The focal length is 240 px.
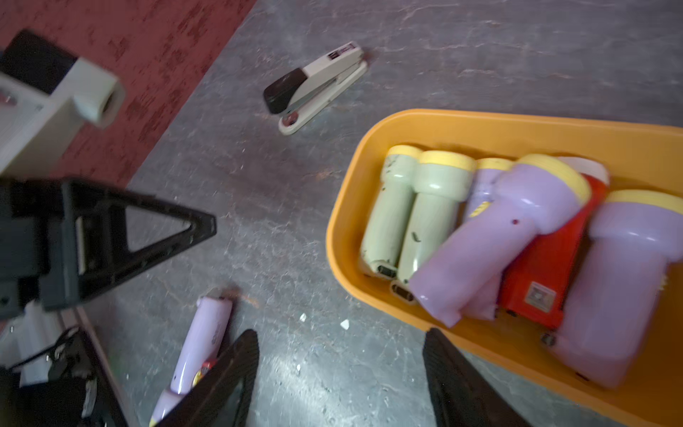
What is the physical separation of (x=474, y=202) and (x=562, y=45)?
0.21 meters

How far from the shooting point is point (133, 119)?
19.64 inches

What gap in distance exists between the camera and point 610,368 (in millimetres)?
146

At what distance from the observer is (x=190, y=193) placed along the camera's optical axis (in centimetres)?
39.9

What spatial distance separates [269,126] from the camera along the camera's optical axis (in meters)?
0.38

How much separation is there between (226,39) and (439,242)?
0.67 meters

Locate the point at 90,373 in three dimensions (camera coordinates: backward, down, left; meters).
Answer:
(-0.325, 0.208, 0.336)

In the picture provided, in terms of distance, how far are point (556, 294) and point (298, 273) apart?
0.753 feet

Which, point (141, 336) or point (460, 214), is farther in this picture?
point (141, 336)

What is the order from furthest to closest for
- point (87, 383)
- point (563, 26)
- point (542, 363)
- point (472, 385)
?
point (87, 383) → point (563, 26) → point (542, 363) → point (472, 385)

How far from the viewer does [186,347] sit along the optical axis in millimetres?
258

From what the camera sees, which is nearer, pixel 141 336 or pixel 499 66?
pixel 499 66

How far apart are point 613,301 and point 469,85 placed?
230 millimetres

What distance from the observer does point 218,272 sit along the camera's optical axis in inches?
12.70

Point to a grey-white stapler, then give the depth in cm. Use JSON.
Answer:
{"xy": [314, 84], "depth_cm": 32.6}

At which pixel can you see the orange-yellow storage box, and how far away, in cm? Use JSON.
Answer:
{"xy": [343, 221], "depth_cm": 22.0}

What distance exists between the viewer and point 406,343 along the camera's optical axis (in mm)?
218

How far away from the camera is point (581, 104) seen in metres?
0.23

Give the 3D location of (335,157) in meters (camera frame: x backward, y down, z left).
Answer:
(-0.316, -0.063, 0.002)
